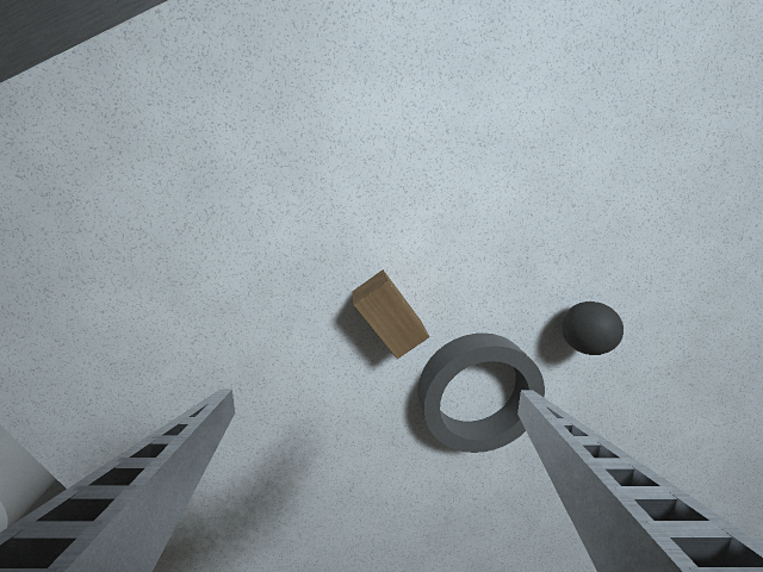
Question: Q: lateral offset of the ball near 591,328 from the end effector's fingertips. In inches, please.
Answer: Right by 6.3 in.

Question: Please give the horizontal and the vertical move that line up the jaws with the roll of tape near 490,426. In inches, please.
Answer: Right by 3.9 in and down by 5.6 in.

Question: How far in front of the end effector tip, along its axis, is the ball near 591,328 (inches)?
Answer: 5.7 in.

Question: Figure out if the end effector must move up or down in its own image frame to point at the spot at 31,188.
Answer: Up.

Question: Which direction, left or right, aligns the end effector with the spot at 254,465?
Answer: Left.

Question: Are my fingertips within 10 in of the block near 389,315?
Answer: Yes.

